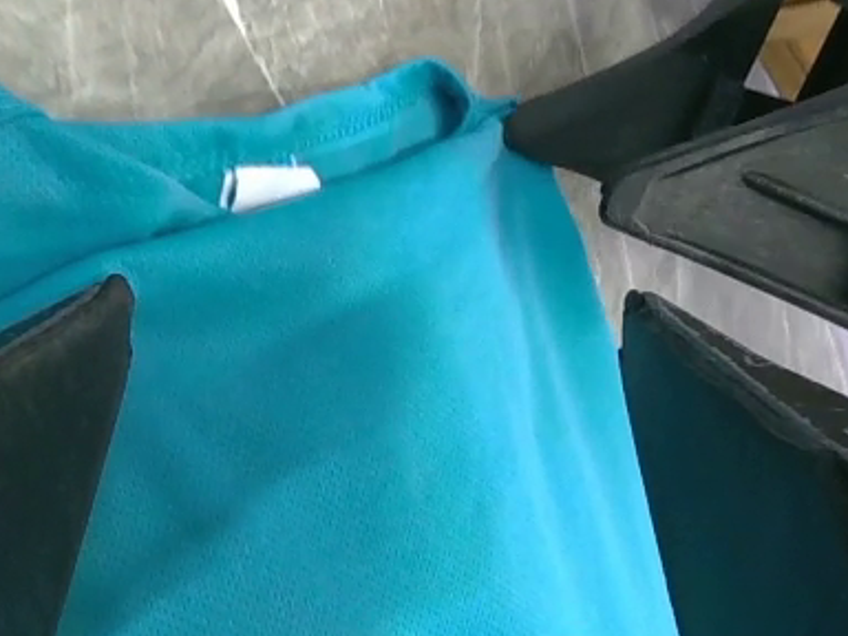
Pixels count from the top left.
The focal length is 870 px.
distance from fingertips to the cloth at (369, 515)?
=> around 2.3 in
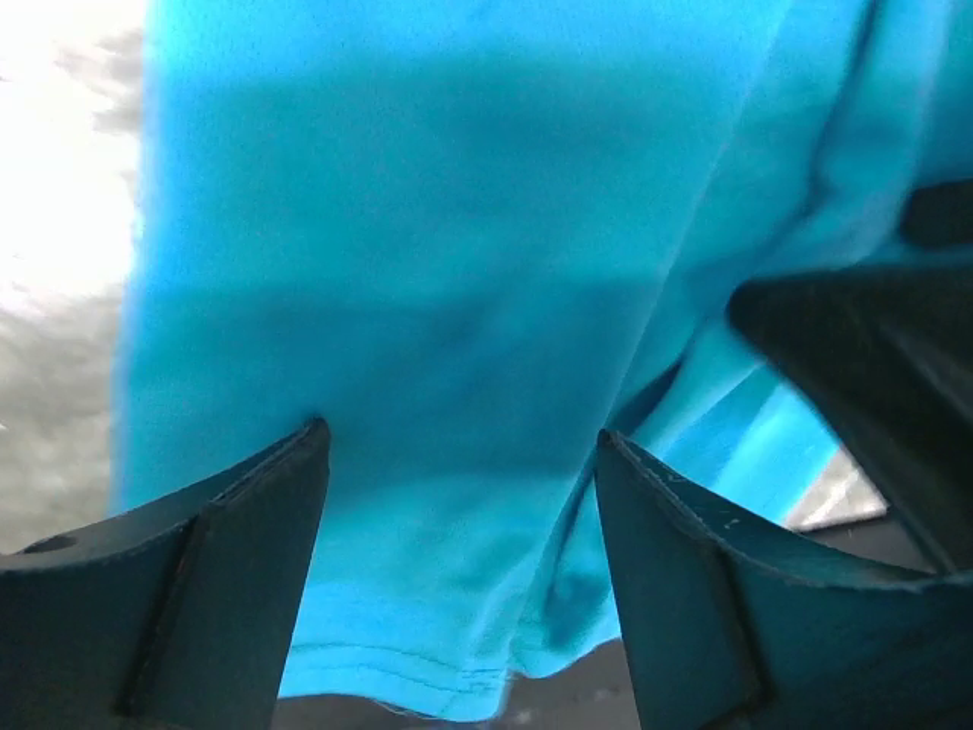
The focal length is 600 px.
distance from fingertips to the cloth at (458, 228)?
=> around 2.0 in
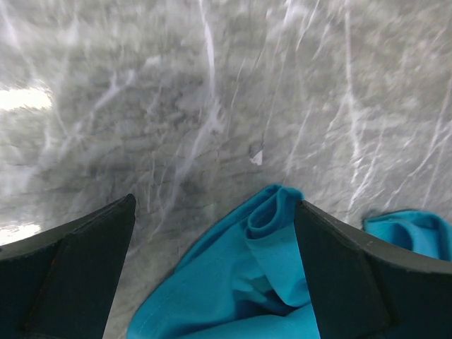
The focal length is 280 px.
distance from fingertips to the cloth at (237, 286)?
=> around 2.8 in
